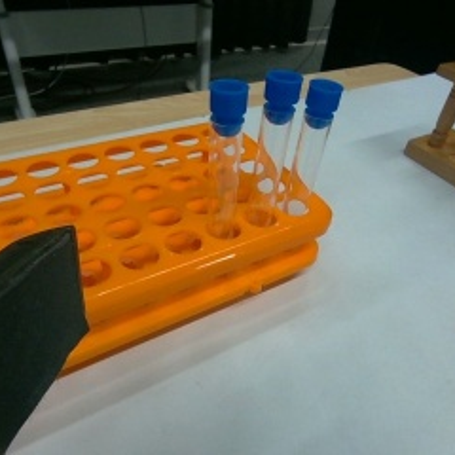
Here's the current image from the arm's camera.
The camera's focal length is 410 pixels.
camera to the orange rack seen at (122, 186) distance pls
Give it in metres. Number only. 0.229
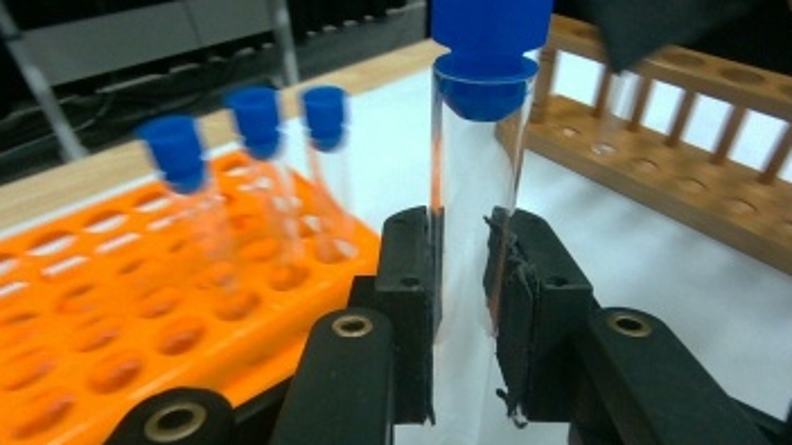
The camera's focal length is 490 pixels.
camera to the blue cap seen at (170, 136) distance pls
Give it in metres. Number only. 0.139
